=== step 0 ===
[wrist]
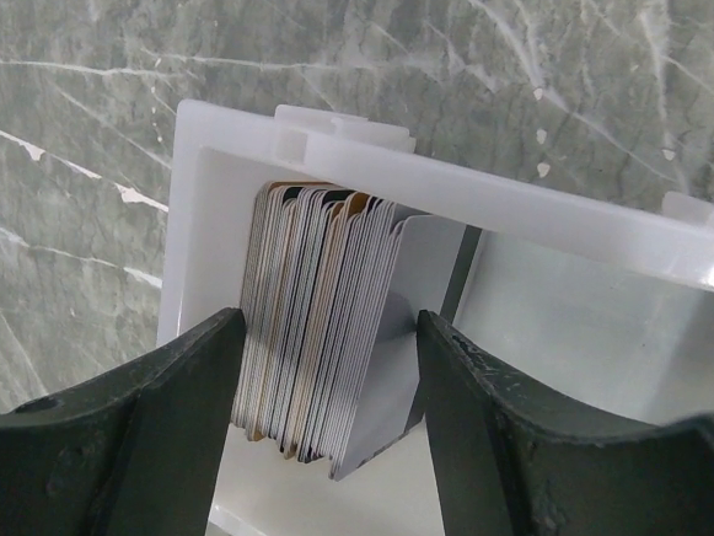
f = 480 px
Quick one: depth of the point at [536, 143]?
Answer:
approx. 6.2 inches
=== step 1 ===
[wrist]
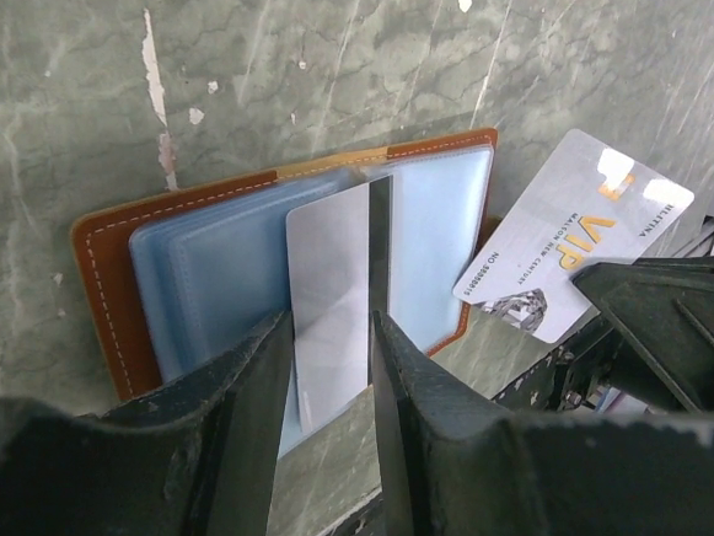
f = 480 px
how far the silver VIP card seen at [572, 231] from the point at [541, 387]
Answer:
approx. 8.2 inches
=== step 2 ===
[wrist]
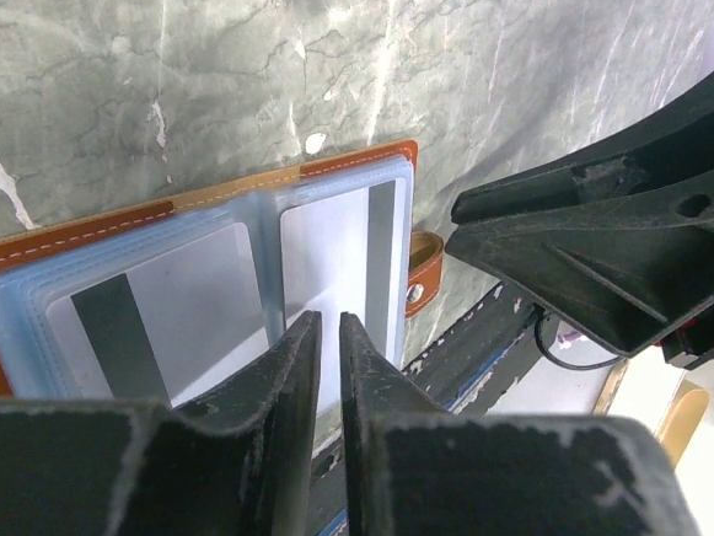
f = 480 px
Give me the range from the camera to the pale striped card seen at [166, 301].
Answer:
approx. 4.9 inches
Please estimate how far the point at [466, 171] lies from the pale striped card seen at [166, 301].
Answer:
approx. 6.2 inches
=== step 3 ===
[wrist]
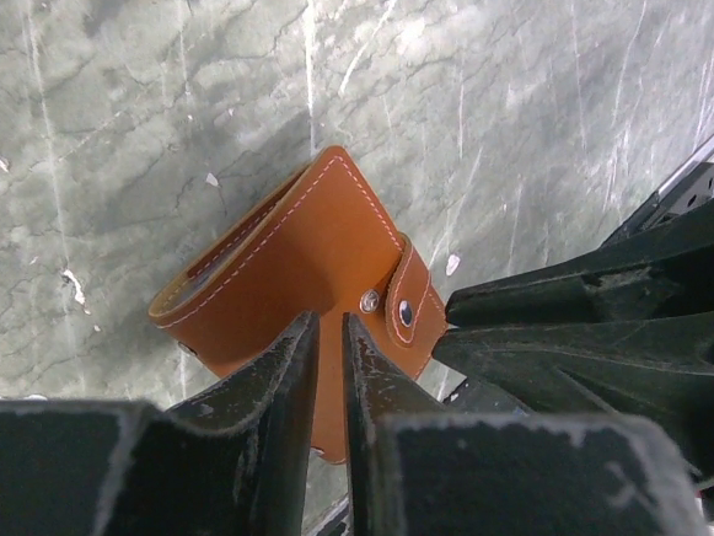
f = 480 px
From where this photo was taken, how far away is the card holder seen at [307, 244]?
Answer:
approx. 5.8 inches
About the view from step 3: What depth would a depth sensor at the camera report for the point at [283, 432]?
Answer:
approx. 3.4 inches
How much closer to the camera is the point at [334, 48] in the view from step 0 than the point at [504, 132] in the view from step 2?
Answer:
2.6 inches
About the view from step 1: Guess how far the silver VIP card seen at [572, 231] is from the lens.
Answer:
approx. 7.6 inches
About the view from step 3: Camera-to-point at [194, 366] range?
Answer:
approx. 6.3 inches
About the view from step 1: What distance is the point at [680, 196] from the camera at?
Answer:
approx. 7.0 inches
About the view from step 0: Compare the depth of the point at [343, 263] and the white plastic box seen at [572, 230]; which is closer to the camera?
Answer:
the white plastic box seen at [572, 230]
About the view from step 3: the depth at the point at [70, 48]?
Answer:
approx. 4.5 inches
